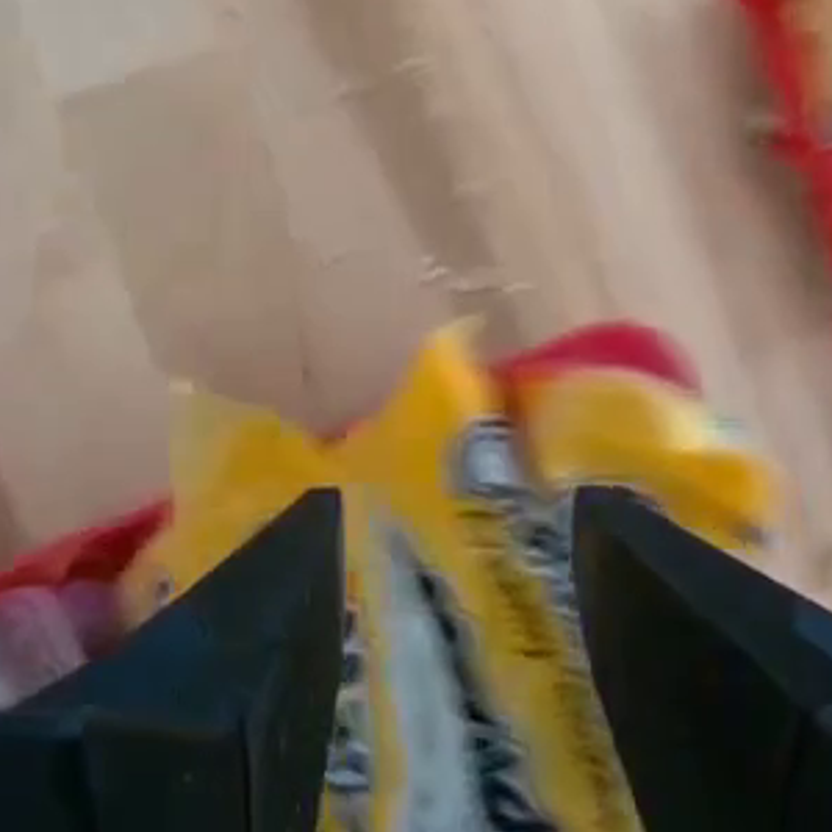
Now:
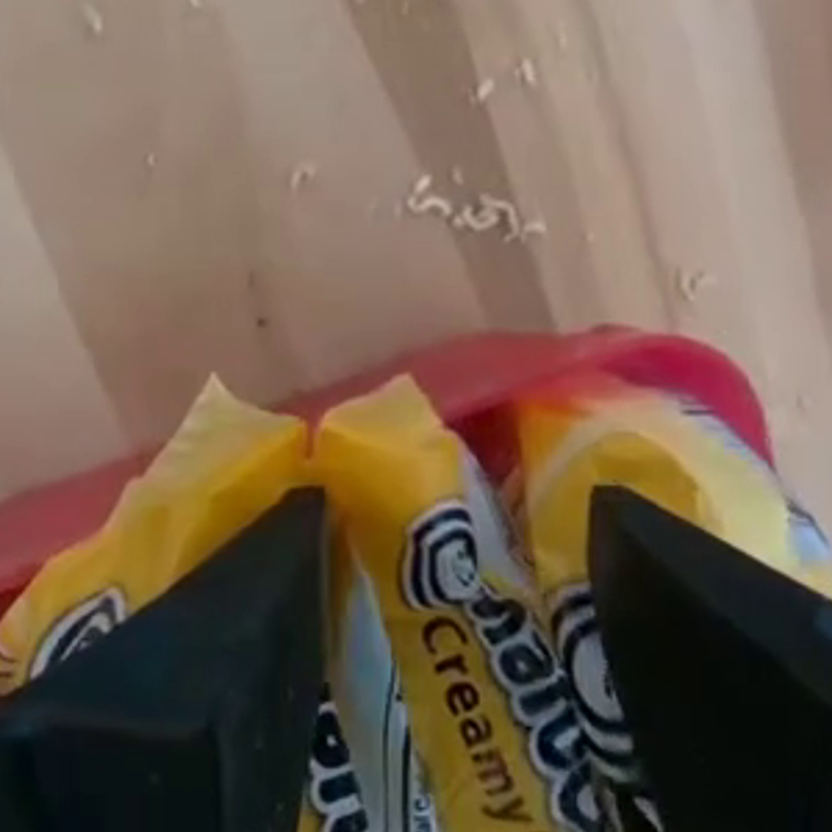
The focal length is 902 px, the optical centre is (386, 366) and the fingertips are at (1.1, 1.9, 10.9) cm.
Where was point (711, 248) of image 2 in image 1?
[647, 296]
